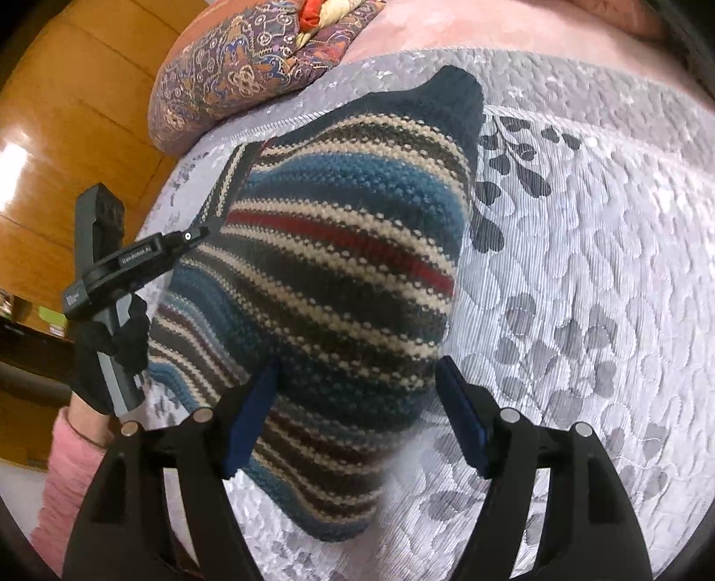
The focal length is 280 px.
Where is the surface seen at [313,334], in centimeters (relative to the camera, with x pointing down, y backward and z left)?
(1.8, -11.3, 1.8)

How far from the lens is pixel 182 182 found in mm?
487

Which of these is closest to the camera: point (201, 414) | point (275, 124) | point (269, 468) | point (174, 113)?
point (201, 414)

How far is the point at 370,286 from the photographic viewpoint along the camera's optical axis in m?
0.107

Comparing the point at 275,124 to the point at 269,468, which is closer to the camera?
the point at 269,468

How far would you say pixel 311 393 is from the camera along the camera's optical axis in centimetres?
11.2

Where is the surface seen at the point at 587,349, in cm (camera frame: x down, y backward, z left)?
(3.4, -11.5, -13.2)

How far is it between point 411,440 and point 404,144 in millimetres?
162

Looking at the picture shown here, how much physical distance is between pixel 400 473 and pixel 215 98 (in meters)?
0.597

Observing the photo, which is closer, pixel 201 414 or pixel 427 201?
pixel 201 414

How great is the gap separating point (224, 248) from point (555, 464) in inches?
8.14

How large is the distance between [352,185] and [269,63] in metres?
0.353

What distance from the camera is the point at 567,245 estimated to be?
0.138 metres

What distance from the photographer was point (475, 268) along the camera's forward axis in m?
0.162

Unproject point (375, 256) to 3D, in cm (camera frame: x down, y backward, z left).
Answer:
(-1.3, -10.7, -0.7)

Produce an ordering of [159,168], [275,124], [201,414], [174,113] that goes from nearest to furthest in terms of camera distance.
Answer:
[201,414] → [275,124] → [174,113] → [159,168]

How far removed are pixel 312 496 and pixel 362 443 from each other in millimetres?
45

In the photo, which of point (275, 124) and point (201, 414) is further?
point (275, 124)

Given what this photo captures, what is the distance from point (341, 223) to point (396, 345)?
5.4 centimetres

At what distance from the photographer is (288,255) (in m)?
0.123

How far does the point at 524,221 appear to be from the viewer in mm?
155

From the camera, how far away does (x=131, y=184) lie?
1.174 m

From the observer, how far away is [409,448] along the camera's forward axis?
0.485 ft
